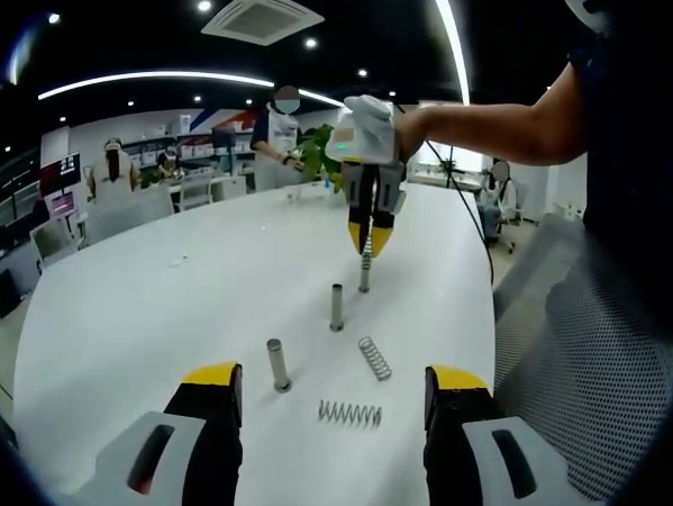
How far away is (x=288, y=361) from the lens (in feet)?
0.727

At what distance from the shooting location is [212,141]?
3.360 m

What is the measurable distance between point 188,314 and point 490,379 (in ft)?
1.252

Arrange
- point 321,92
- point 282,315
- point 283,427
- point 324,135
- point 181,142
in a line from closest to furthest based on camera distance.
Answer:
point 283,427 < point 282,315 < point 324,135 < point 181,142 < point 321,92

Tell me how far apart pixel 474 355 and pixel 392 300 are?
143mm

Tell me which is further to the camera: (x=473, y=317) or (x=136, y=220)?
(x=136, y=220)

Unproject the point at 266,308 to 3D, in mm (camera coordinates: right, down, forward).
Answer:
(-95, 75, 306)

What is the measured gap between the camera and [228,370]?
0.092 m

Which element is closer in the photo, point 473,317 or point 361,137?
point 361,137

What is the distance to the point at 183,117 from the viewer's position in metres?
3.781

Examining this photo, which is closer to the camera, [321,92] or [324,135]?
[324,135]

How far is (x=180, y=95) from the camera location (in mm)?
3464

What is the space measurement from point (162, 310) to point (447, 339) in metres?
0.394

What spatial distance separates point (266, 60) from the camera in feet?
9.906

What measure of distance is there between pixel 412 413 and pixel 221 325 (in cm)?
24.0

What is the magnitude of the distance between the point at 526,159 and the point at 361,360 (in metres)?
0.358

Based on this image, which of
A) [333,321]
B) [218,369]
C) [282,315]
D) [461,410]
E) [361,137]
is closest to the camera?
[461,410]

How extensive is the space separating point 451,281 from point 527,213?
5.094 m

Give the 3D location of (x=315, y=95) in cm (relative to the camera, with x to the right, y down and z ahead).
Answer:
(-48.6, -355.5, 447.3)

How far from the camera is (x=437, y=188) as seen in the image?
1.740 metres

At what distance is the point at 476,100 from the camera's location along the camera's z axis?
3527 mm

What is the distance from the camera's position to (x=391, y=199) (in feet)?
0.925

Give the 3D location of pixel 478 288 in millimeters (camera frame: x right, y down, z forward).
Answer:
(241, 59, 350)
